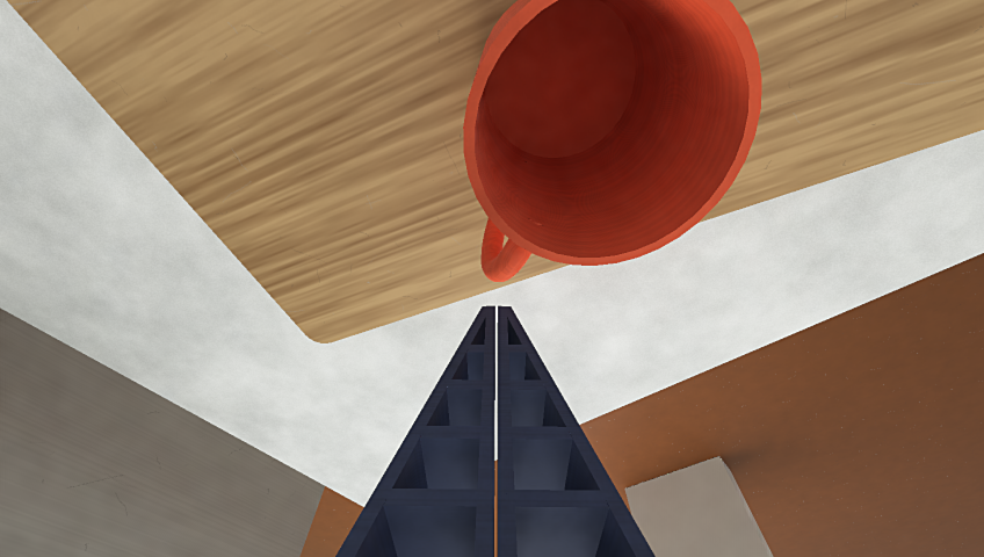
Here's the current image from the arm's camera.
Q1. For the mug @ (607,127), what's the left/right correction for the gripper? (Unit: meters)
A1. Looks like 0.06 meters to the right.

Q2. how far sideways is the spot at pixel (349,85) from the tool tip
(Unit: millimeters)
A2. Roughly 72 millimeters to the left.

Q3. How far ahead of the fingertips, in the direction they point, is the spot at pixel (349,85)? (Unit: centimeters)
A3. Close to 10 centimeters.

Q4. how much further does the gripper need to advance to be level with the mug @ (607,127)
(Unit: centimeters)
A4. 10 centimeters more.

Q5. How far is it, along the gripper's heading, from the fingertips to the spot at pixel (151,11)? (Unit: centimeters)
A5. It's 10 centimeters.

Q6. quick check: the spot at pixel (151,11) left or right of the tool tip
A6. I'd say left.

